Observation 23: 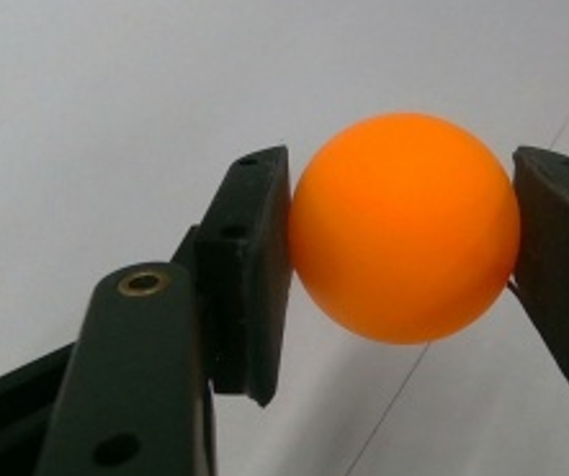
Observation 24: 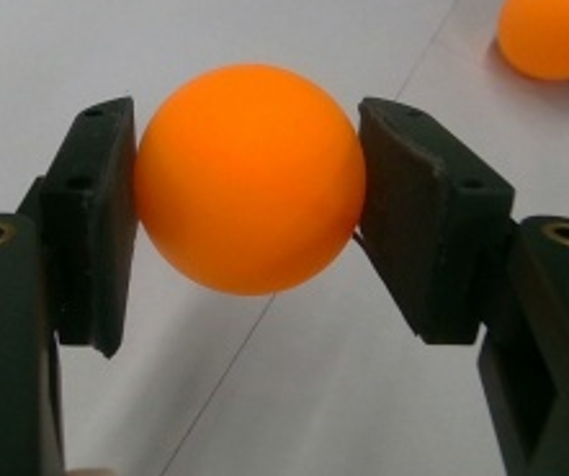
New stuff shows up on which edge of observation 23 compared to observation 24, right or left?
left
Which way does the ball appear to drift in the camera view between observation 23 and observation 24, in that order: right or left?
left
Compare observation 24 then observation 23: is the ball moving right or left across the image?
right
